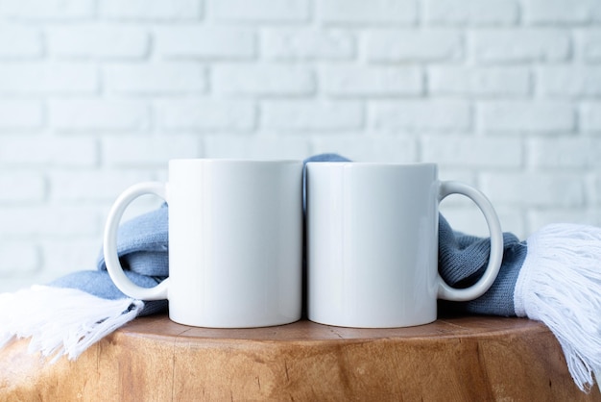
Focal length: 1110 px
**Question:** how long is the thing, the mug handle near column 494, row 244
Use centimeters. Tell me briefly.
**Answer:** Measured along its longest side, the mug handle near column 494, row 244 is about 7.0 cm.

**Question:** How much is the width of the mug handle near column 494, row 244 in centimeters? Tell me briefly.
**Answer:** The width across the mug handle near column 494, row 244 works out to 4.5 cm.

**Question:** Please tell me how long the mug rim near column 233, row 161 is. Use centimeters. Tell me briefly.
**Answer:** The longest side of the mug rim near column 233, row 161 is approximately 8.1 cm.

